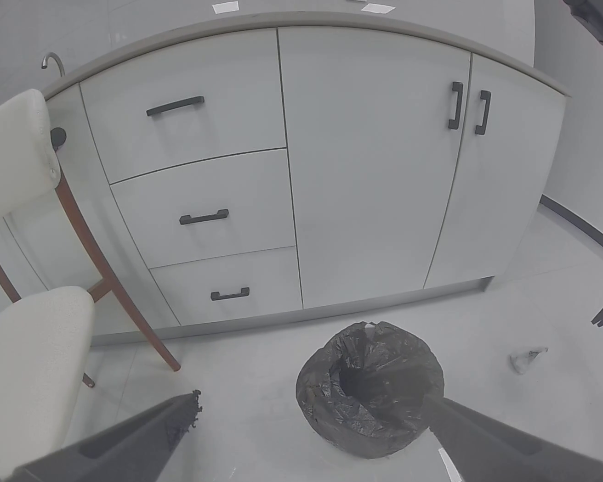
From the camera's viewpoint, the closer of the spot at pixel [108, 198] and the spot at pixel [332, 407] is the spot at pixel [332, 407].
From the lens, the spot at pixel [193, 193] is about 47 centimeters away.
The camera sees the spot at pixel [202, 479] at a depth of 36 centimeters.
